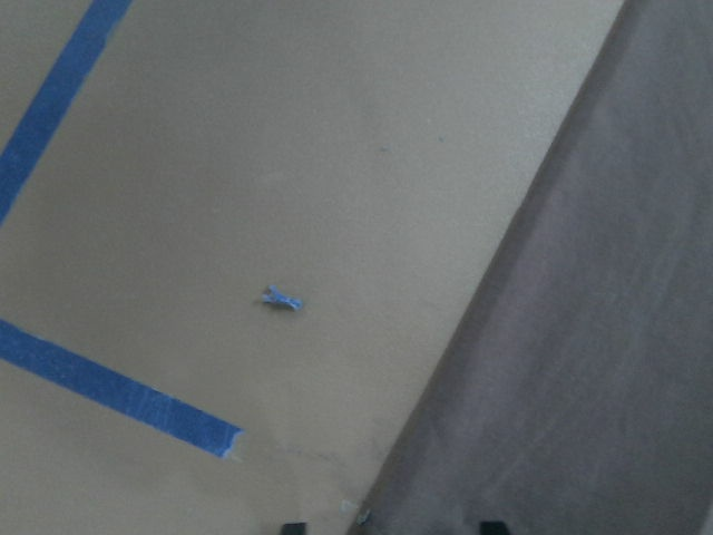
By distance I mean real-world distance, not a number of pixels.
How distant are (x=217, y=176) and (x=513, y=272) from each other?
100mm

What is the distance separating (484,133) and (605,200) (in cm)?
4.8

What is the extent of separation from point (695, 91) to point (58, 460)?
24.3 centimetres

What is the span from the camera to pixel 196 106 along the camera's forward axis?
0.16 metres

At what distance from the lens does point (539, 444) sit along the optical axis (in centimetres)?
17.0

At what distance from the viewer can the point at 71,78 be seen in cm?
15.7

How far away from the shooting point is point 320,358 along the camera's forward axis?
16.2 centimetres

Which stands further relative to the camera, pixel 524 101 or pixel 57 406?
pixel 524 101

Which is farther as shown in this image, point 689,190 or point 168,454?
point 689,190

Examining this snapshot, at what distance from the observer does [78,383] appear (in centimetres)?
15.3

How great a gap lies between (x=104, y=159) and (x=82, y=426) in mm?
80

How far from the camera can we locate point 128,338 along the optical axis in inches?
6.11

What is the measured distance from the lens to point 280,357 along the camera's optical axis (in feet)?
0.53

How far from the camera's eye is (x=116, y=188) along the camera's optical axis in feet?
0.52

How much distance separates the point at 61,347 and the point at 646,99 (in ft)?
0.68

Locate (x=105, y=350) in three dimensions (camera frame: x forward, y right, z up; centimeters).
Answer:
(15.4, -7.5, -2.4)

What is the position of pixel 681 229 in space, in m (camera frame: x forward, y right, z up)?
(0.181, 0.113, 0.015)

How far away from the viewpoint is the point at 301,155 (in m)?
0.17

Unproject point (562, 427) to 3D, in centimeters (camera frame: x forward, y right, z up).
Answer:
(17.1, 6.8, -5.2)

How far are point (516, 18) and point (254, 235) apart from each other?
0.381 feet
